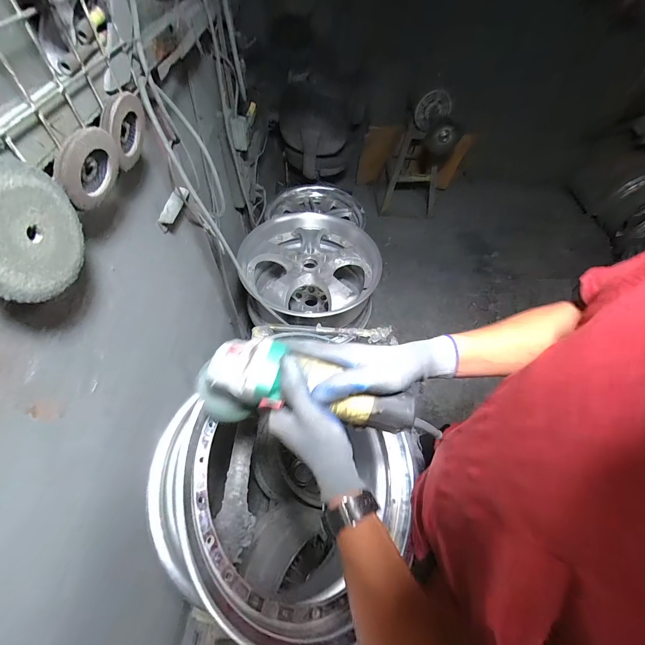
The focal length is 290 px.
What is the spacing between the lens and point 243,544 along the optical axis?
51.6cm

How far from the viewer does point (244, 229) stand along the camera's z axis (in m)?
1.409

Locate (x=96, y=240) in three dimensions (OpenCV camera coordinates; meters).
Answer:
(-0.356, -0.129, 0.458)

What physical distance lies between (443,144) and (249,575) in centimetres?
185.8

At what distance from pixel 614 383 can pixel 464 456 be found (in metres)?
0.171

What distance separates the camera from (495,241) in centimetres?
190.9

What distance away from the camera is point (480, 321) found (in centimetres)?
170.7

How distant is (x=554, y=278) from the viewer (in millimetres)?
1789

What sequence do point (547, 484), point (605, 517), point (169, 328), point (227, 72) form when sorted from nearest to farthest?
point (605, 517)
point (547, 484)
point (169, 328)
point (227, 72)

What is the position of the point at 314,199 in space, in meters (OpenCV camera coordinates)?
(-0.043, -0.621, 1.470)

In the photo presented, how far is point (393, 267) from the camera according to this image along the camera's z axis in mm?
1775

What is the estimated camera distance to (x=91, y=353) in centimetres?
47.4

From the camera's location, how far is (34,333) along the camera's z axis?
372 millimetres

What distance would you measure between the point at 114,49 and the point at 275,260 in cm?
64.1

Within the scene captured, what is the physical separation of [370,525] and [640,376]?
249mm

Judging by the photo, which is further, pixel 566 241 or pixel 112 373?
pixel 566 241

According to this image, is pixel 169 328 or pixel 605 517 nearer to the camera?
pixel 605 517

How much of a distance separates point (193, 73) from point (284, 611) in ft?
3.810

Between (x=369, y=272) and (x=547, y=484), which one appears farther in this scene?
(x=369, y=272)

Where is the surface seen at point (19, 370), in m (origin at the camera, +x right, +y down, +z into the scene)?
(-0.371, 0.059, 0.356)

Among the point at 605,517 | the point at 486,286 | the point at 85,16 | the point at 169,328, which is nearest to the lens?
the point at 605,517

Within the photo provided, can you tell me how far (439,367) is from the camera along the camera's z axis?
35.3 centimetres

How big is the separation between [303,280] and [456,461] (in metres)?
0.740
